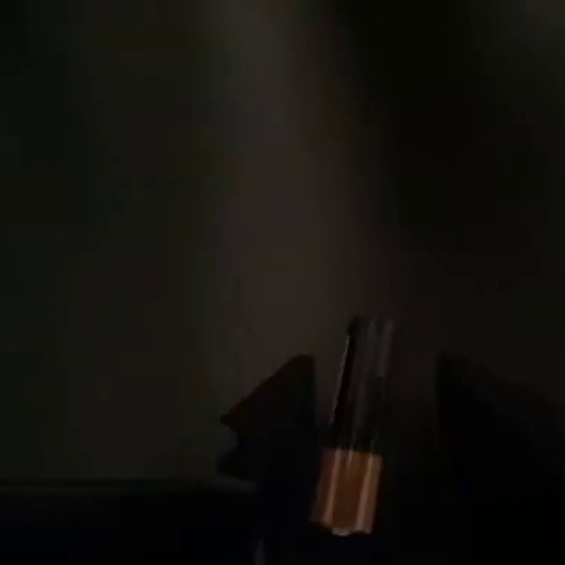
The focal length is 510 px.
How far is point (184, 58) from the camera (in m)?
0.171
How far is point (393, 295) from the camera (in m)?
0.137
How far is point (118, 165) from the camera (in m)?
0.155
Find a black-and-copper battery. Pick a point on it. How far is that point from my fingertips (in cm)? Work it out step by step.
Where the fingertips would meet: pixel (374, 371), depth ≈ 10.9 cm
Black-and-copper battery: pixel (353, 455), depth ≈ 10.9 cm
Forward = object depth - fingertip depth = 10.9 - 10.9 = 0.0 cm
Right of the fingertips ≈ -0.4 cm
Down from the fingertips ≈ 1.8 cm
Straight-line distance = √(forward² + right² + down²) = √(0.0² + (-0.4)² + 1.8²) = 1.8 cm
